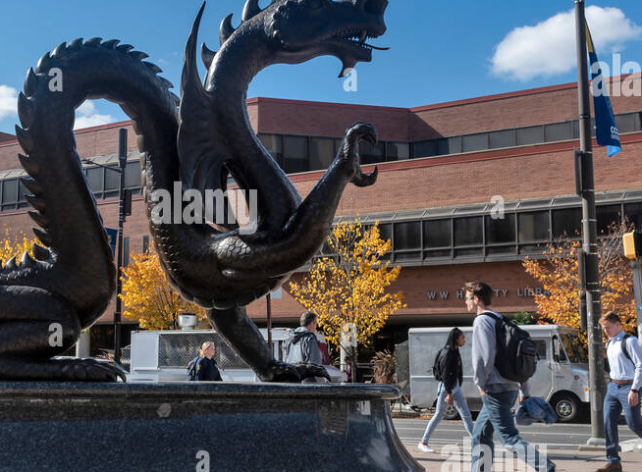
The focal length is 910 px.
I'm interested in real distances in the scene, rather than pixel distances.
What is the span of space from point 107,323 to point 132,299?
435 inches

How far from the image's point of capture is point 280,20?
806 centimetres

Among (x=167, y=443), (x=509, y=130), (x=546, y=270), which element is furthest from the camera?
(x=509, y=130)

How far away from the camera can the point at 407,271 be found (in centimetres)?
3806

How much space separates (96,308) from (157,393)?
4.19 feet

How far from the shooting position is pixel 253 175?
7709 millimetres

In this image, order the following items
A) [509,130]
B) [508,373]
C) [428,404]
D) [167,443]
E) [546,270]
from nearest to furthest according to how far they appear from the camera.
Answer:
[167,443]
[508,373]
[428,404]
[546,270]
[509,130]

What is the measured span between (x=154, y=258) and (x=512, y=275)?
1389cm

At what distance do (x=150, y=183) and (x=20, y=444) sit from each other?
2643 millimetres

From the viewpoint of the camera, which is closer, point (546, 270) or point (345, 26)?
point (345, 26)

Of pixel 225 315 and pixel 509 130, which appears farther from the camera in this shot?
pixel 509 130

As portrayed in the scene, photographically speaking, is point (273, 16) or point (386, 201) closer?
point (273, 16)

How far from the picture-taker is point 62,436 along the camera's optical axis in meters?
6.20

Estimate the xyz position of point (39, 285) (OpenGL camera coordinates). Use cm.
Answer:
(-225, -39, -707)

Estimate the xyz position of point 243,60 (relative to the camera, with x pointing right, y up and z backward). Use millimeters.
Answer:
(-683, 1547, -8002)

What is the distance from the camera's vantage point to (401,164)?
39581 mm

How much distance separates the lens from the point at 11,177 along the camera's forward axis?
45.4 m

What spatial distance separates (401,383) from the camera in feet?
91.1

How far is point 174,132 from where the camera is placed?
7.96 meters

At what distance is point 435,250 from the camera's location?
123 ft

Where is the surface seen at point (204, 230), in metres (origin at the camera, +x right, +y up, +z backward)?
(-0.99, 0.05, -7.67)

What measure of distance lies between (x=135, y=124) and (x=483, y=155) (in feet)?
103

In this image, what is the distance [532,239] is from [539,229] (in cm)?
49
